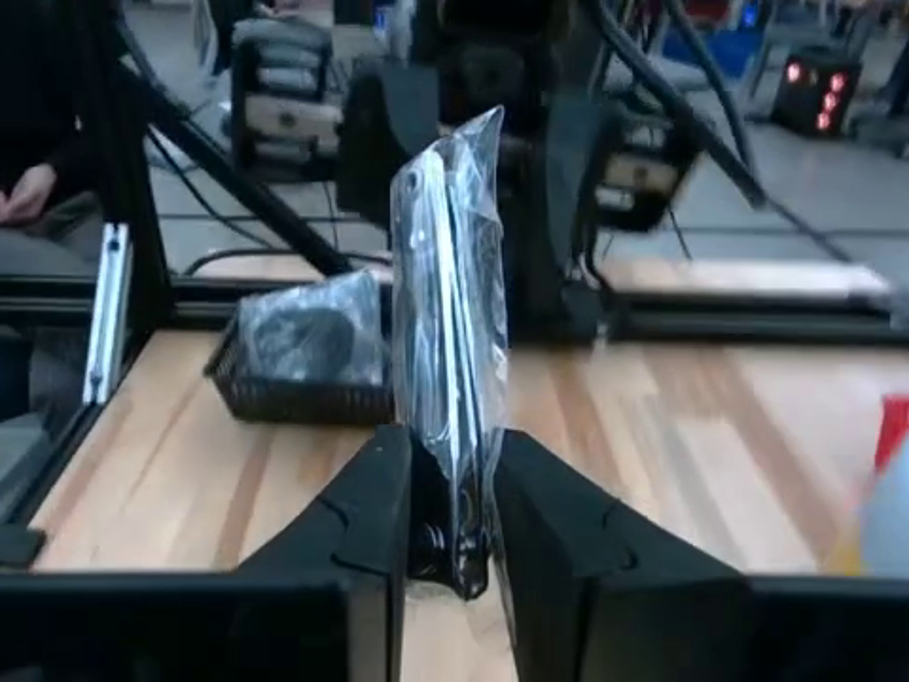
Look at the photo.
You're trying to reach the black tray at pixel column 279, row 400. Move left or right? Left
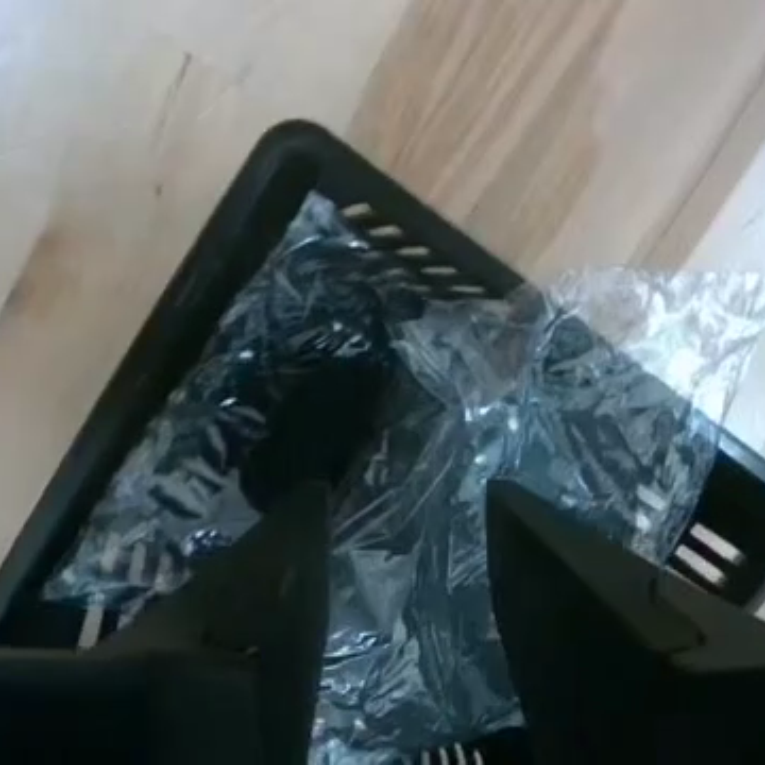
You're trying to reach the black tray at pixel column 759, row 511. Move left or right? Right
